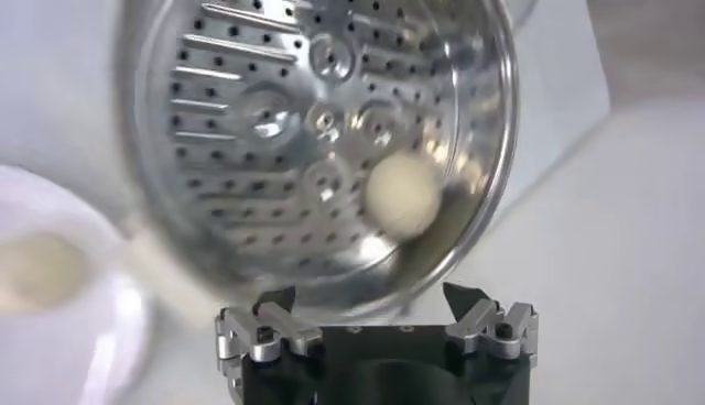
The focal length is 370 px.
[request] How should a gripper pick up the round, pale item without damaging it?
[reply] Gently, with a light, even squeeze.
[request] I want to know how far point (21, 354) is from the camera. Give it in centimetres. Tell me briefly.
[reply] Approximately 37.2 cm.
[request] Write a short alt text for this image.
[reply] A robot gripper faces a perforated metal steamer pan holding a pale round bun.
[request] Checking: how far is the steamer near (492, 132) from my camera right now in centimetres? Tell me briefly.
[reply] Roughly 32.7 cm.
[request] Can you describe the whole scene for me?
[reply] A shiny metal pan with a perforated bottom sits on a pale surface, with a round, cream-coloured item inside it. To the left is part of a white plate with another pale, blurry item on it. A black and silver gripper is visible at the bottom edge.
